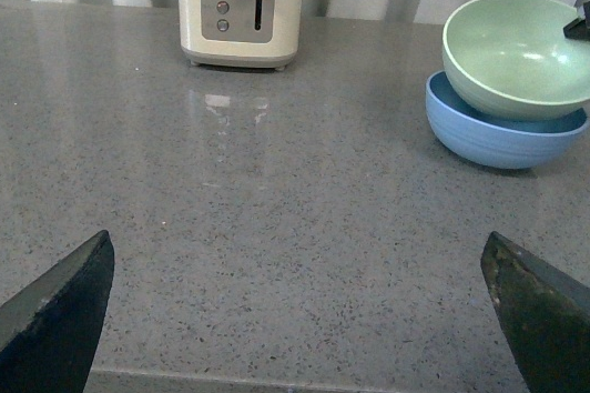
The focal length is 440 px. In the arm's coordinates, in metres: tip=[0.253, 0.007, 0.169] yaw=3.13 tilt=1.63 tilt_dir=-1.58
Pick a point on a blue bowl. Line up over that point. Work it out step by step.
Blue bowl: pixel (488, 141)
Where the gripper would land: below the picture
Offset right in the picture: about 0.183 m
Offset up in the picture: about 0.237 m
Picture right, in the arm's axes = (cos(yaw), sin(yaw)) = (cos(3.13), sin(3.13)) = (-1.000, 0.012)
Picture up, in the arm's axes = (-sin(yaw), cos(yaw)) = (-0.012, -1.000)
Move = offset right * picture right + offset up * picture up = 0.183 * (-1.000, 0.012) + 0.237 * (-0.012, -1.000) = (-0.186, -0.235) m
New position = tip + move = (0.253, 0.007) + (-0.186, -0.235) = (0.067, -0.228) m
Length of the move = sqrt((-0.186)^2 + (-0.235)^2) = 0.300 m
Already lined up (within 0.02 m)? 0.300 >= 0.02, so no
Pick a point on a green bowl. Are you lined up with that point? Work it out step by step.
Green bowl: pixel (512, 64)
Where the gripper would land: below the picture
Offset right in the picture: about 0.242 m
Offset up in the picture: about 0.331 m
Picture right, in the arm's axes = (cos(yaw), sin(yaw)) = (cos(3.13), sin(3.13)) = (-1.000, 0.012)
Picture up, in the arm's axes = (-sin(yaw), cos(yaw)) = (-0.012, -1.000)
Move = offset right * picture right + offset up * picture up = 0.242 * (-1.000, 0.012) + 0.331 * (-0.012, -1.000) = (-0.246, -0.328) m
New position = tip + move = (0.253, 0.007) + (-0.246, -0.328) = (0.007, -0.321) m
Length of the move = sqrt((-0.246)^2 + (-0.328)^2) = 0.410 m
Lined up (within 0.02 m)? 0.410 >= 0.02, so no
